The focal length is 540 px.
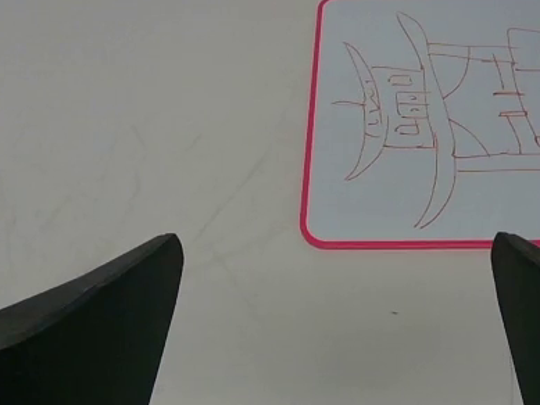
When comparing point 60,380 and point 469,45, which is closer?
point 60,380

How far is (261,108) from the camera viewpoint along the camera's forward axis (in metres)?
0.589

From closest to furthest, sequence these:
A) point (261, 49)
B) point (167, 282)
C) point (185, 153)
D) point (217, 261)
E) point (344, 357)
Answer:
point (167, 282)
point (344, 357)
point (217, 261)
point (185, 153)
point (261, 49)

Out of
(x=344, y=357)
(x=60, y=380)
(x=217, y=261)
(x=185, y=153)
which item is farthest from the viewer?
(x=185, y=153)

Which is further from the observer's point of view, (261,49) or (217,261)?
(261,49)

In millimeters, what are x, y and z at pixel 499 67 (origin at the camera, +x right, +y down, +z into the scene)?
(248, -148, 561)

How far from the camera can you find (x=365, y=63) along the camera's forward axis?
0.593m

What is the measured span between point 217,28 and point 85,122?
7.69 inches

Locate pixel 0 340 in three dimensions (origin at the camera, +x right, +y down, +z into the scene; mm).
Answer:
(-38, 20, 84)

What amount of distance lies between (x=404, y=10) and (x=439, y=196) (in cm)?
26.7

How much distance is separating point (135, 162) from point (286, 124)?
6.25 inches

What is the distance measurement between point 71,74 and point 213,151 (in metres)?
0.232

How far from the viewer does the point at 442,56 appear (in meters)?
0.582

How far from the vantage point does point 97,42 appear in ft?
2.280

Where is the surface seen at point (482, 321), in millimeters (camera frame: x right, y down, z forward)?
(167, 93, 415)

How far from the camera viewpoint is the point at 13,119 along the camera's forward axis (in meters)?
0.639

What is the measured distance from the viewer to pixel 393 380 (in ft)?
1.322

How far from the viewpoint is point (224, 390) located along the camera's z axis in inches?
16.72

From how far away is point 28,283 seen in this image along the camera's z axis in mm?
512

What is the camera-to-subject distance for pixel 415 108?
0.548 meters

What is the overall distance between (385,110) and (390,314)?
0.223m

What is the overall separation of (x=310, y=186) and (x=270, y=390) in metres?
0.187

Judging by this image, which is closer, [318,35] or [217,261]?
[217,261]
